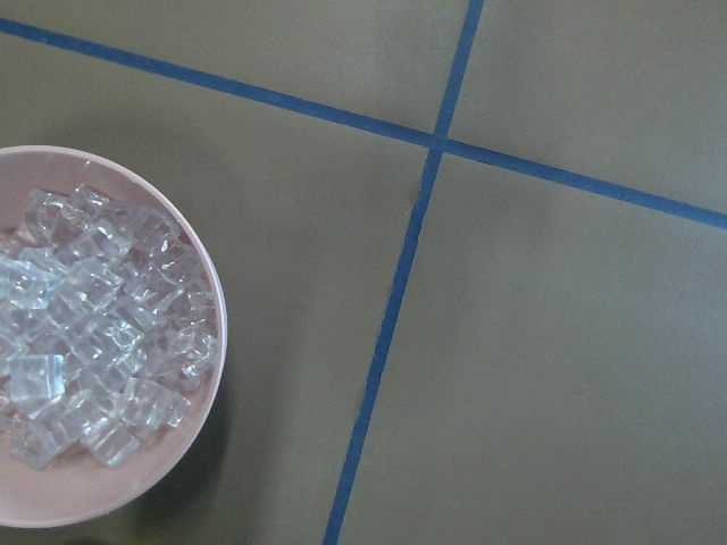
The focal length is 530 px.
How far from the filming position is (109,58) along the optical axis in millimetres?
375

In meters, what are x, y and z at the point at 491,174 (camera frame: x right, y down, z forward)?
(0.091, -0.069, 0.378)

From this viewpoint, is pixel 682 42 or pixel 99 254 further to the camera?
pixel 682 42

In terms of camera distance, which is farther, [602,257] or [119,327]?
[602,257]

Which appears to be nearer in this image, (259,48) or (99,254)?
(99,254)

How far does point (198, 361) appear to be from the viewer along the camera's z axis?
320 mm

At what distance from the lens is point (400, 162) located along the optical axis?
0.377 metres

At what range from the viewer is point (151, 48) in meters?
0.376

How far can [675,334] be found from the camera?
0.379m

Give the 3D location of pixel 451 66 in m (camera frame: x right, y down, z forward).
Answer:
(0.062, -0.147, 0.378)

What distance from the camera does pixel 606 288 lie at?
37.8 cm

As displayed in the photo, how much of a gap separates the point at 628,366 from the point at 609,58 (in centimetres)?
22.3

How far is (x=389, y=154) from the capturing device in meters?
0.377

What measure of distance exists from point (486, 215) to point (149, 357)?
0.244 m

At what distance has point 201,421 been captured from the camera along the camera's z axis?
0.284 meters

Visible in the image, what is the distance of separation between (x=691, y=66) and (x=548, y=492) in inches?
12.81

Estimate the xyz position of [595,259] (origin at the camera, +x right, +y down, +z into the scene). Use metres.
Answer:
(0.166, -0.008, 0.378)

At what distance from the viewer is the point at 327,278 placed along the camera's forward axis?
376mm

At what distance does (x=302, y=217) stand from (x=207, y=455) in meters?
0.183

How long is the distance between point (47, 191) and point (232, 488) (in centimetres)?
23.4

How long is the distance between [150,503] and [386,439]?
17.4cm
